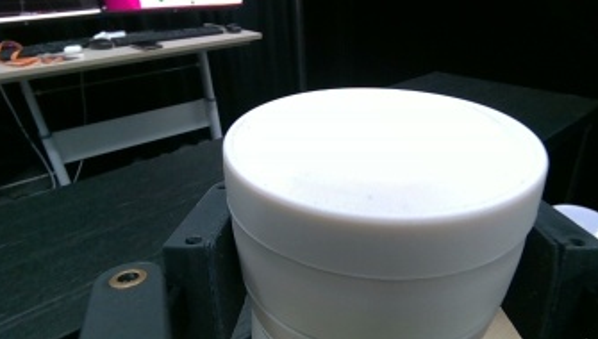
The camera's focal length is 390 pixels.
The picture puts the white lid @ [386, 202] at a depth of 6 centimeters.
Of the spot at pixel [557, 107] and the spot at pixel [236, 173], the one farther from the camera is the spot at pixel [557, 107].
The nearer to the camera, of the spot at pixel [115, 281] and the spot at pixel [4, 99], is the spot at pixel [115, 281].
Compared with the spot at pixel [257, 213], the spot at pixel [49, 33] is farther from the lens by 146 centimeters.
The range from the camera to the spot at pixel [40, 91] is 158 centimeters.
